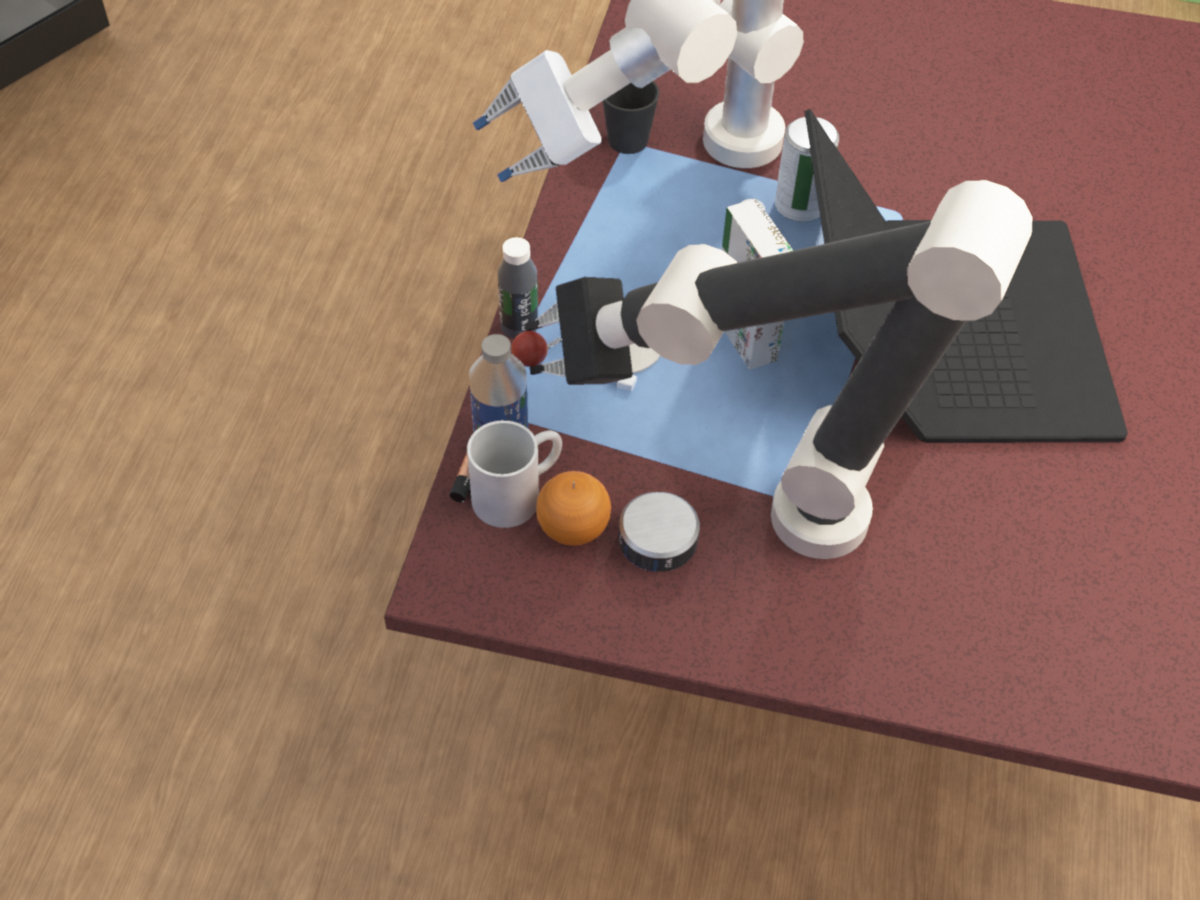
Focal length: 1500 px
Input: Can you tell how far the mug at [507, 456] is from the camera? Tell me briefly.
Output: Estimated at 1.63 m.
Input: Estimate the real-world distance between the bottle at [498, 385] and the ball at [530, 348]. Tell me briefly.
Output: roughly 0.07 m
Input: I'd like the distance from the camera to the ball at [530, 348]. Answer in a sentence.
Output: That's 1.62 m.
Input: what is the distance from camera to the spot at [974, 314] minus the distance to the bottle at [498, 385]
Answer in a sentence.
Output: My estimate is -0.33 m.
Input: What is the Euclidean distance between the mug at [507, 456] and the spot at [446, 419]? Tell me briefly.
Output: approx 0.87 m
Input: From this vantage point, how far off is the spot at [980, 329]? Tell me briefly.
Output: Looks like 1.78 m.
